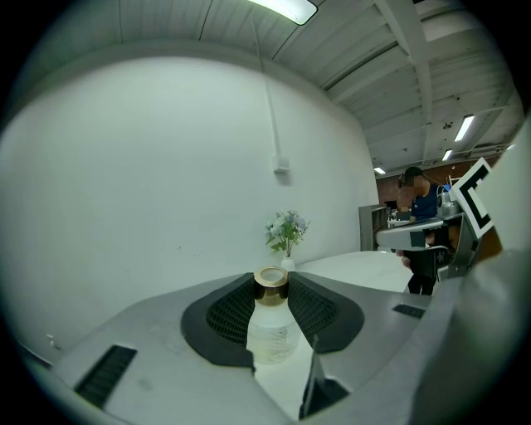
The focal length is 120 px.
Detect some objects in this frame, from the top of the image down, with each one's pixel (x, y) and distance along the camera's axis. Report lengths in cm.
- grey shelf: [372, 219]; 110.1 cm
- flower bouquet: [289, 228]; 49.8 cm
- white flower vase: [288, 263]; 49.0 cm

